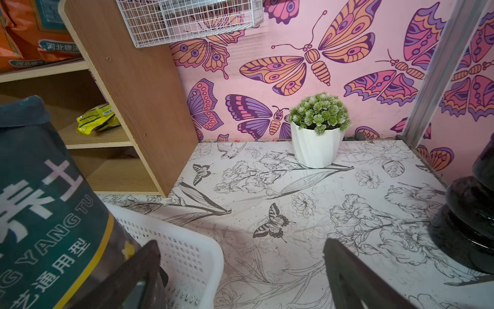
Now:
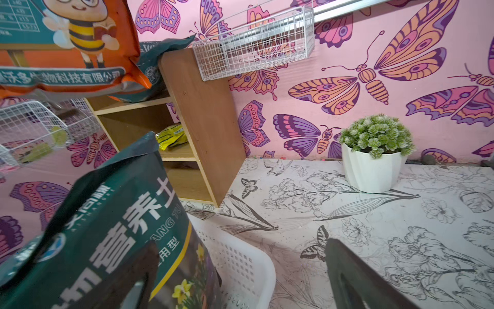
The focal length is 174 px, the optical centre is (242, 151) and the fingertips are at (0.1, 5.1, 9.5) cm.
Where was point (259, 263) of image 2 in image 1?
[207, 251]
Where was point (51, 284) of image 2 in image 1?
out of view
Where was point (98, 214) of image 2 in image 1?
out of view
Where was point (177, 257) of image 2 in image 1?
[87, 264]
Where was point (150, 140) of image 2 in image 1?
[32, 107]
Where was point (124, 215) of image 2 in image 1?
out of view
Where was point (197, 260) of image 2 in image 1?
[123, 261]
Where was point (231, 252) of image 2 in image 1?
[176, 245]
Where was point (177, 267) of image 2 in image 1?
[88, 276]
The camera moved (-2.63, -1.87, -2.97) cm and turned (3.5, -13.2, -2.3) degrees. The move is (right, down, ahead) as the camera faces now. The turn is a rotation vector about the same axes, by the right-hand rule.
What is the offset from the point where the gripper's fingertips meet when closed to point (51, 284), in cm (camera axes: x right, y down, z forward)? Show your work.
Match in image 1: out of view, so can't triangulate
Depth by eye ≈ 12.3 cm
Right of the camera ≈ -13.5 cm
Down from the camera ≈ 8.8 cm
From the fingertips = (right, down, depth) − fingertips = (-13.5, 8.8, 12.3) − (0.1, 5.1, 9.5) = (-13.6, 3.7, 2.8) cm
Is that point where the fingertips would close? no
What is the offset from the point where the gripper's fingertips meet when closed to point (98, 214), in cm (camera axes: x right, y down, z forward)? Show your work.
Match in image 1: out of view, so can't triangulate
Depth by eye ≈ 15.1 cm
Right of the camera ≈ -12.5 cm
Down from the camera ≈ 5.1 cm
From the fingertips = (right, down, depth) − fingertips = (-12.5, 5.1, 15.1) − (0.1, 5.1, 9.5) = (-12.6, 0.0, 5.6) cm
Is that point where the fingertips would close? no
